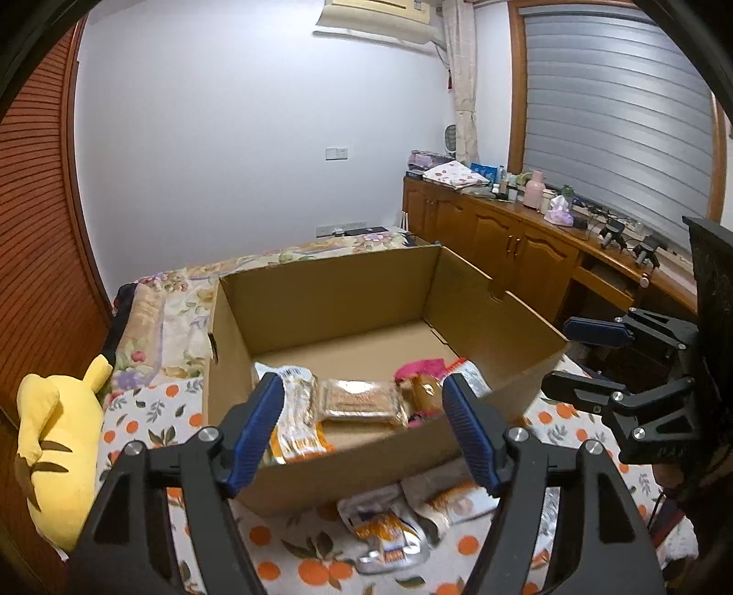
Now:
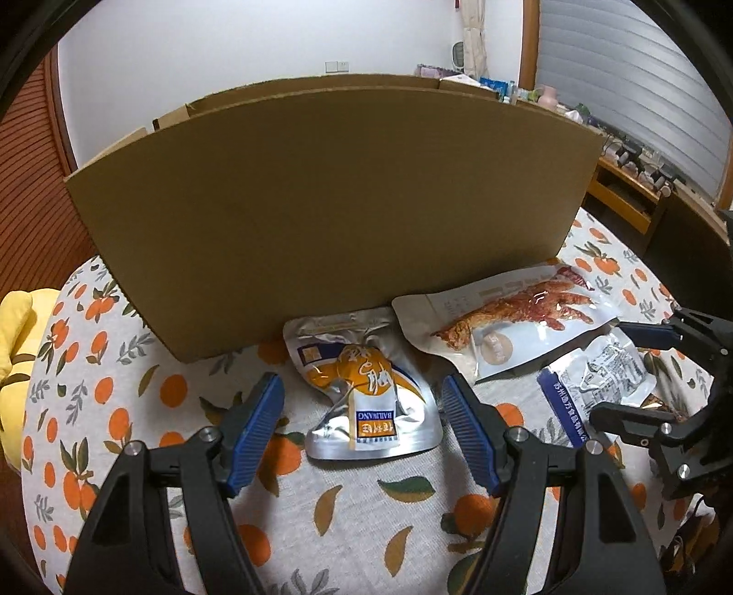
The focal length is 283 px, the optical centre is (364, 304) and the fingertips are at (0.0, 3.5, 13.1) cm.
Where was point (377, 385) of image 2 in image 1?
[394, 535]
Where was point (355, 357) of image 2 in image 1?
[381, 522]
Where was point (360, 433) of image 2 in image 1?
[386, 559]
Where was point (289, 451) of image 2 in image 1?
[344, 568]
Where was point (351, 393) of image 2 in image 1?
[380, 541]
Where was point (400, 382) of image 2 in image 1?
[405, 530]
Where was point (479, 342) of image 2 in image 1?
[453, 504]
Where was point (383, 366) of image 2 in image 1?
[396, 523]
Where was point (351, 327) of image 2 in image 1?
[377, 499]
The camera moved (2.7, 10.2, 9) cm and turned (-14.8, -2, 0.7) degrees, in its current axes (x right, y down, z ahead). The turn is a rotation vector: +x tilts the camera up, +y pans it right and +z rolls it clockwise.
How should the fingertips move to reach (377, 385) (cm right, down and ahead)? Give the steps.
Match in image 1: (394, 535)
Lens distortion: too large to triangulate
Depth by eye ≈ 12.4 cm
Right of the camera ≈ 0.6 cm
Down from the camera ≈ 3.7 cm
Offset = (right, down, depth) − fingertips = (0.6, 3.7, 12.4) − (0.0, 3.5, 13.1) = (0.6, 0.2, -0.7) cm
Between the fingers? yes
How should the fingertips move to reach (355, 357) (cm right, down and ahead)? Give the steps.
Match in image 1: (381, 522)
Lens distortion: too large to triangulate
Depth by eye ≈ 13.2 cm
Right of the camera = (x − centre x) × depth / focal length = (355 − 364) × 13.2 / 283 = -0.4 cm
Down from the camera = (y − centre y) × depth / focal length = (357 − 304) × 13.2 / 283 = 2.5 cm
Offset = (right, down, depth) − fingertips = (-0.4, 2.5, 13.2) − (0.0, 3.5, 13.1) = (-0.4, -1.0, 0.1) cm
Between the fingers? yes
